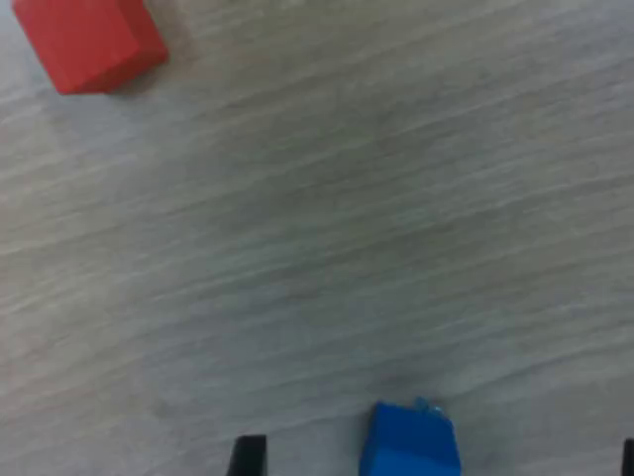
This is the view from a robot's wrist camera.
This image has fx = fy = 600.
Tell me how far into the scene the point at (118,245) sits, measured from the camera. In centimetres, please.
Answer:
19.4
How far from the point at (146,204) is the point at (455,224) in centimetres?
Answer:
9.6
Depth reading at the point at (146,204) in centimetres?
Answer:
19.0
